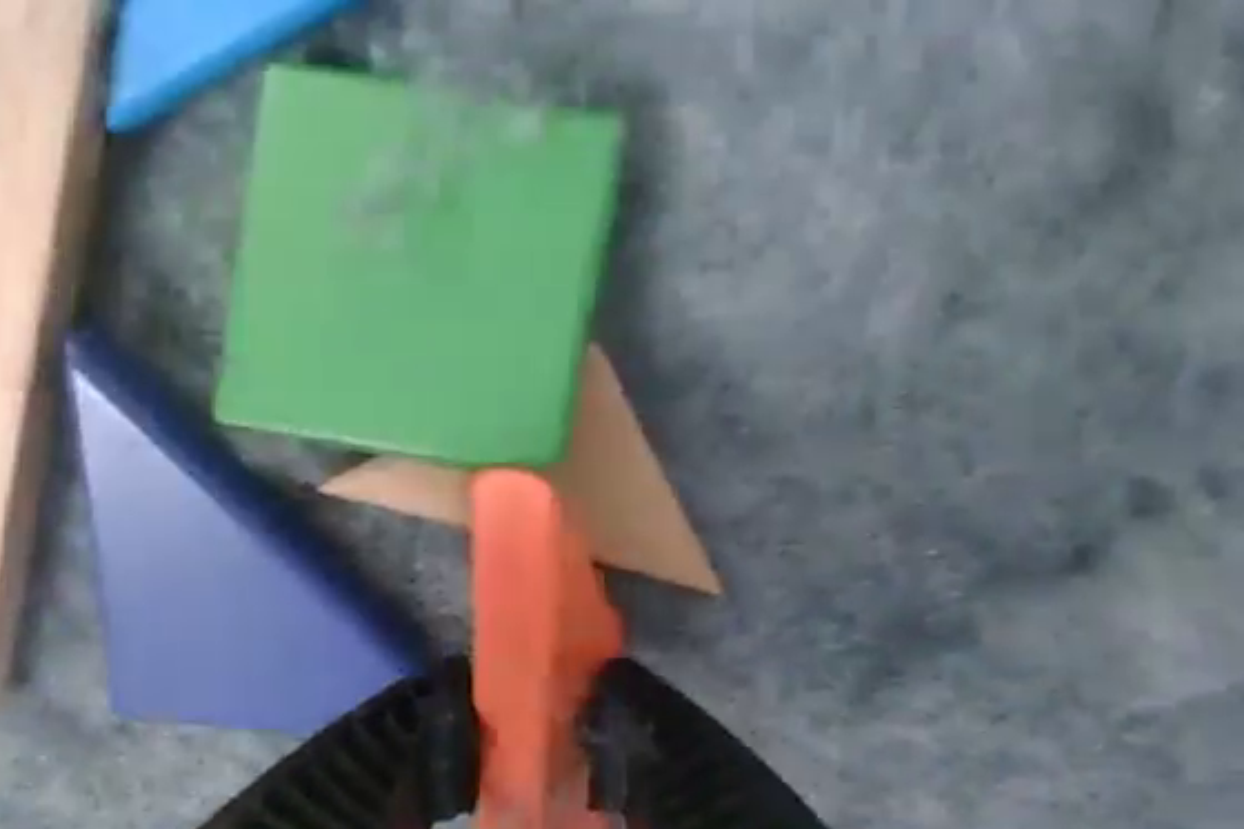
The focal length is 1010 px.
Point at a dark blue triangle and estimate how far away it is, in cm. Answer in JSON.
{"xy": [212, 578], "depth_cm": 11.3}
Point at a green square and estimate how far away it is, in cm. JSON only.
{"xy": [418, 267], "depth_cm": 9.9}
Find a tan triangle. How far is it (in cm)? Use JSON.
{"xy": [643, 532], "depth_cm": 11.5}
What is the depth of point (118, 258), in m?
0.109
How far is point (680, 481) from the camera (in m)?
0.119
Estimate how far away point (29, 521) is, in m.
0.116
